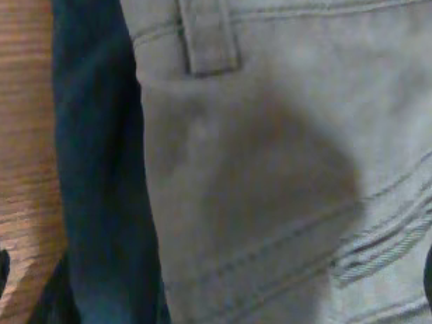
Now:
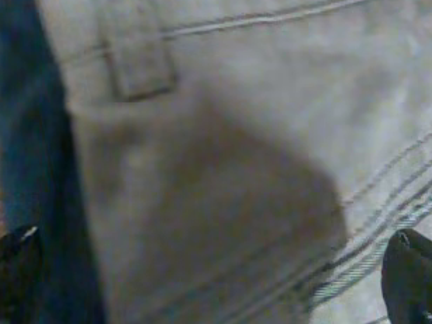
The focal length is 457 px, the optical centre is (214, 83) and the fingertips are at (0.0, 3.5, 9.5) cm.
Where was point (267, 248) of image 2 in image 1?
[310, 225]
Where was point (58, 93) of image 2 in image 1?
[123, 65]
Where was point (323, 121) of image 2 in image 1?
[366, 113]
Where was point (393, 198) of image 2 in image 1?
[422, 192]
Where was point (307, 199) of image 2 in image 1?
[348, 185]
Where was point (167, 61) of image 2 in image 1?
[234, 42]
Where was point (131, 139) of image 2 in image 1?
[196, 113]
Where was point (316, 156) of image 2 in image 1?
[358, 145]
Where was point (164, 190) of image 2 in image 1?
[223, 162]
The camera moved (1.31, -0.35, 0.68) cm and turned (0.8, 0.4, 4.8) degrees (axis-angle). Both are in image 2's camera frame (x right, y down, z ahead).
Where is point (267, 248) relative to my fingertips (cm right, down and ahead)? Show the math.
Match in image 1: (310, 225)
Lens distortion: small
With the camera's turn undone = (310, 225) rotated by (-0.8, -0.4, -4.8) degrees = (319, 223)
Parallax in x = 319 - 267 = 52 px
Pixels from centre = 319 - 214 = 105 px
Depth = (focal length * move right - pixels from centre * move ahead) / parallax = (457 * 1.31 - 105 * 0.68) / 52 = (598.67 - 71.4) / 52 = 527.27 / 52 = 10.1 cm
Right of the camera = (x - centre x) * depth / focal length = (267 - 214) * 10.1 / 457 = 1.2 cm
Down from the camera = (y - centre y) * depth / focal length = (248 - 83) * 10.1 / 457 = 3.6 cm
Offset = (right, down, depth) - fingertips = (1.2, 3.6, 10.1) - (0.0, 3.5, 9.5) = (1.2, 0.1, 0.6) cm
If I closed now, would that point be between the fingertips? maybe
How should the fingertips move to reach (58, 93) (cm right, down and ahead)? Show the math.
Match in image 1: (123, 65)
Lens distortion: small
With the camera's turn undone = (123, 65) rotated by (-0.8, -0.4, -4.8) degrees = (119, 79)
Parallax in x = 119 - 58 = 61 px
Pixels from centre = 119 - 214 = -95 px
Depth = (focal length * move right - pixels from centre * move ahead) / parallax = (457 * 1.31 - (-95) * 0.68) / 61 = (598.67 - (-64.6)) / 61 = 663.27 / 61 = 10.9 cm
Right of the camera = (x - centre x) * depth / focal length = (58 - 214) * 10.9 / 457 = -3.7 cm
Down from the camera = (y - centre y) * depth / focal length = (93 - 83) * 10.9 / 457 = 0.2 cm
Offset = (right, down, depth) - fingertips = (-3.7, 0.2, 10.9) - (0.0, 3.5, 9.5) = (-3.7, -3.3, 1.4) cm
If I closed now, would that point be between the fingertips? no
